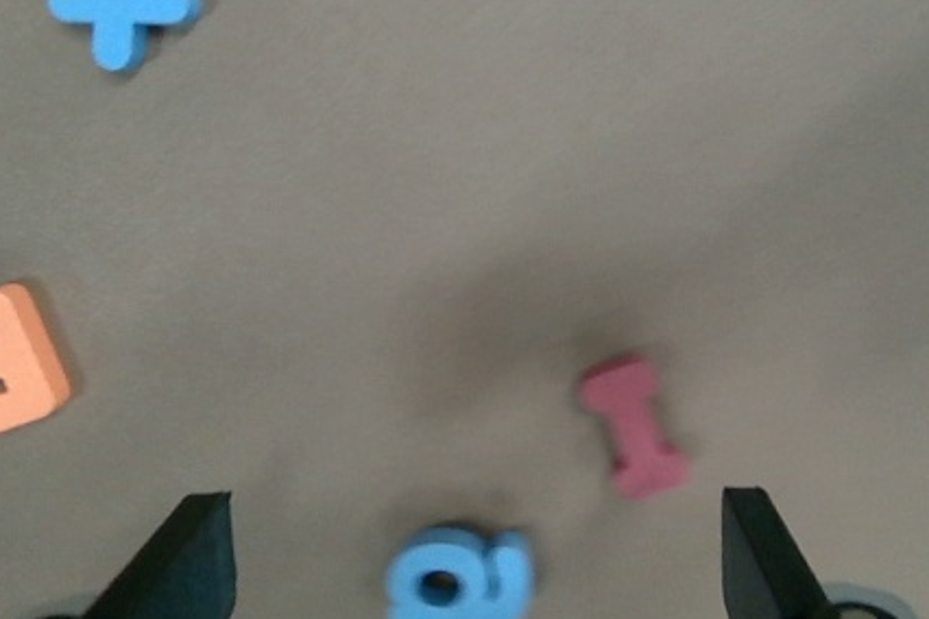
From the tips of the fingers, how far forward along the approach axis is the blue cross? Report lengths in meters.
approx. 0.029 m
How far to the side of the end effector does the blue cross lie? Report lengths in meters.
left by 0.077 m
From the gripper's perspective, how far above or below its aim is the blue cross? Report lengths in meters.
up by 0.100 m
